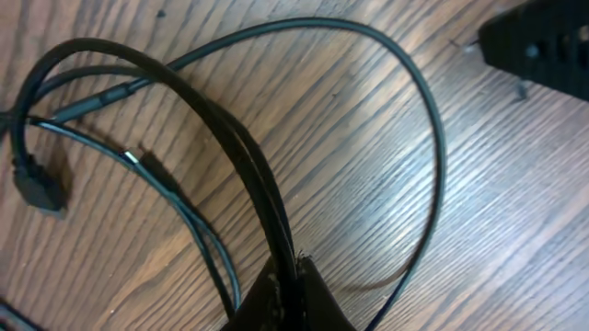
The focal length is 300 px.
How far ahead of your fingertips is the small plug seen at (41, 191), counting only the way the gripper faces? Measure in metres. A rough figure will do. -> The remaining forward travel before the fingers are even with the small plug seen at (41, 191) is 0.06 metres.
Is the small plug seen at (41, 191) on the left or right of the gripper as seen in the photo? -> Relative to the end effector, the small plug seen at (41, 191) falls on the left.
